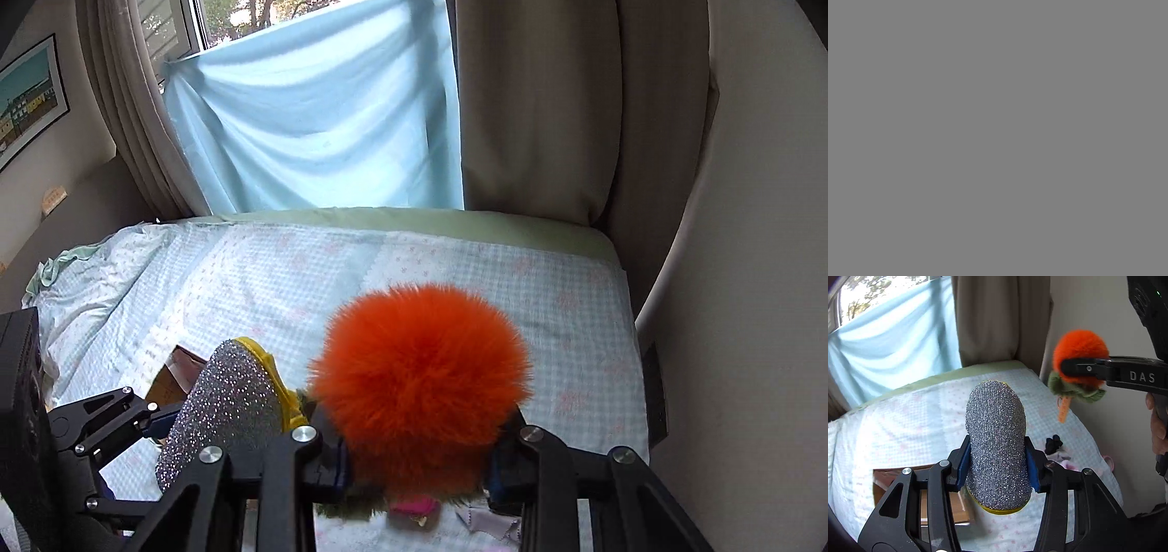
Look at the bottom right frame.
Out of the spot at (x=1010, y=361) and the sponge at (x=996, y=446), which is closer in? The sponge at (x=996, y=446).
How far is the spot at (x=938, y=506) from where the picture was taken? 0.042 m.
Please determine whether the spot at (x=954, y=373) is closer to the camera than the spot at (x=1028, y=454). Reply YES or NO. NO.
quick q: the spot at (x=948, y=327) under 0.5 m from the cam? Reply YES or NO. NO.
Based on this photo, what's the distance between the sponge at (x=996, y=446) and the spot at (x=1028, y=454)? 0.025 m.
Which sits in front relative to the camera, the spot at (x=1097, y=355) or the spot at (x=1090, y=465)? The spot at (x=1097, y=355).
